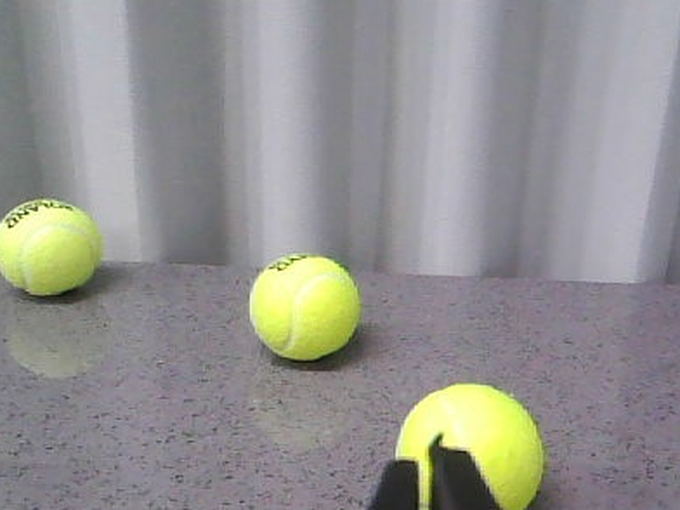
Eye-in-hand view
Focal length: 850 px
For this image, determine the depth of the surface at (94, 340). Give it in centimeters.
About 56.7 cm

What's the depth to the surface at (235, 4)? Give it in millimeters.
About 653 mm

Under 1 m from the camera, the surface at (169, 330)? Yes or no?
Yes

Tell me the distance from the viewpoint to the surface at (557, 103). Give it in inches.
About 26.0 in

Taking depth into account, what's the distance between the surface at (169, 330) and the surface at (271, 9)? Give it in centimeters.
About 24.3 cm

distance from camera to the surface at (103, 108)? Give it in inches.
About 25.9 in

